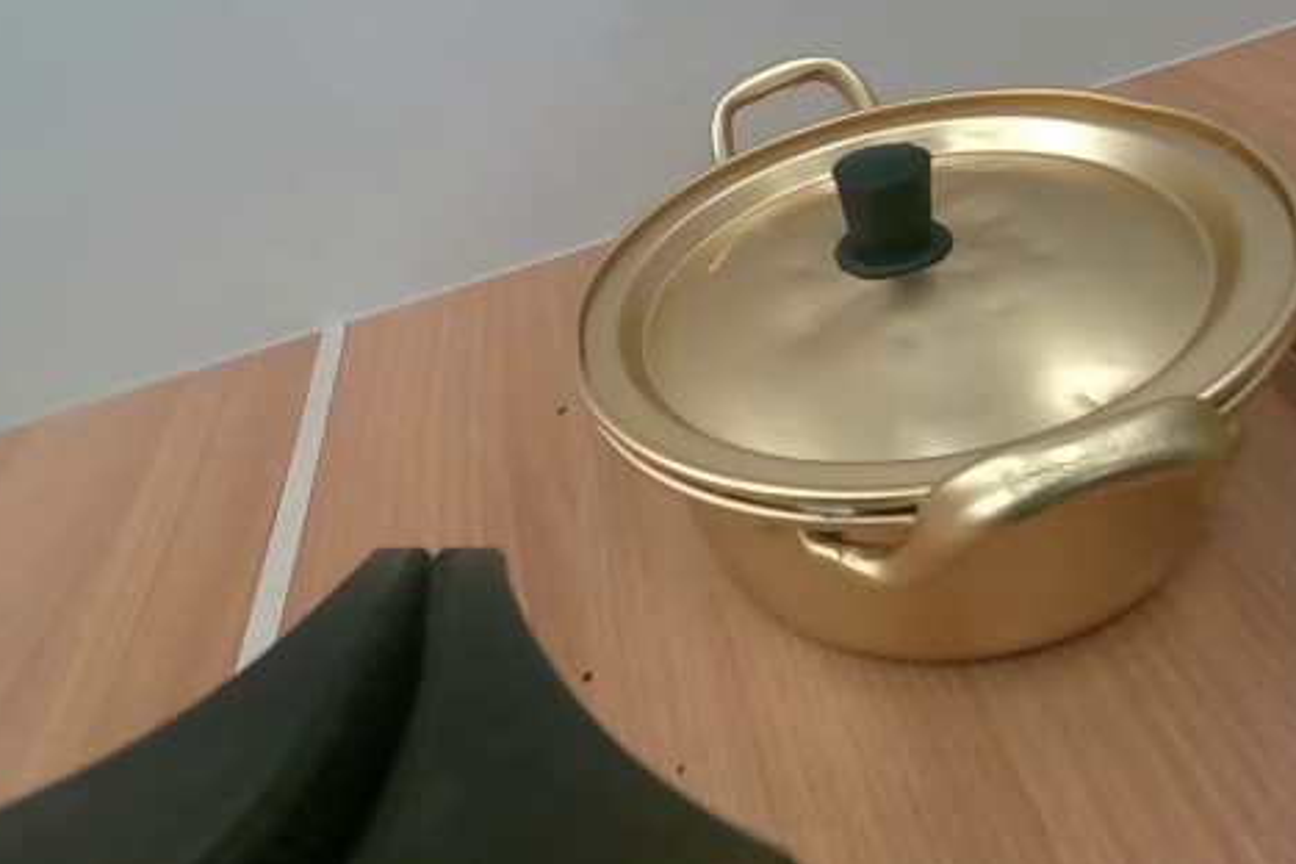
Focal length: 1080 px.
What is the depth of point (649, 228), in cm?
31.8
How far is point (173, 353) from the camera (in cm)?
49.9
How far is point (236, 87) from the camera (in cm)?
43.2
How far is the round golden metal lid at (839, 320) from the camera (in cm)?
24.1
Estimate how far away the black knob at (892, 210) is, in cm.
24.9
